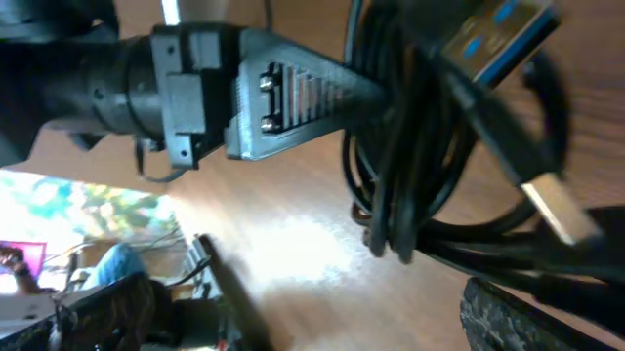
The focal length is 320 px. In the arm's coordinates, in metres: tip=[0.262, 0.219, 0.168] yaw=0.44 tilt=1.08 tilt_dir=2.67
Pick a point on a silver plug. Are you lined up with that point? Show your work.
Silver plug: pixel (555, 211)
Spot straight below the gripper: (516, 289)
Gap right in the image ≈ 0.058 m
Gap up in the image ≈ 0.019 m
Image right, in the arm's axes = (cos(yaw), sin(yaw)) = (cos(0.44), sin(0.44)) = (0.905, 0.426)
Image up, in the arm's axes = (-sin(yaw), cos(yaw)) = (-0.426, 0.905)
Move = gap right · image right + gap up · image up = 0.058 · (0.905, 0.426) + 0.019 · (-0.426, 0.905) = (0.044, 0.042) m
New position = tip + move = (0.262, 0.219) + (0.044, 0.042) = (0.306, 0.261) m
Distance to move = √(0.044² + 0.042²) = 0.061 m
Lined up (within 0.02 m)? 0.061 ≥ 0.02, so no
